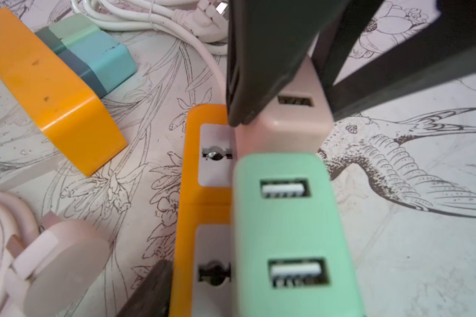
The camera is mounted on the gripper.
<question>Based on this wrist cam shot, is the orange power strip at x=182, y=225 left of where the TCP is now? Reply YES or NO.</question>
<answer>YES</answer>
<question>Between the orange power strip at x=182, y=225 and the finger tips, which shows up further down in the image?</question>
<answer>The finger tips are further down in the image.</answer>
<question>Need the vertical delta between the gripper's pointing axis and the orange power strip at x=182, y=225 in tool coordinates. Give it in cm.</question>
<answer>Target offset 2.1 cm up.</answer>
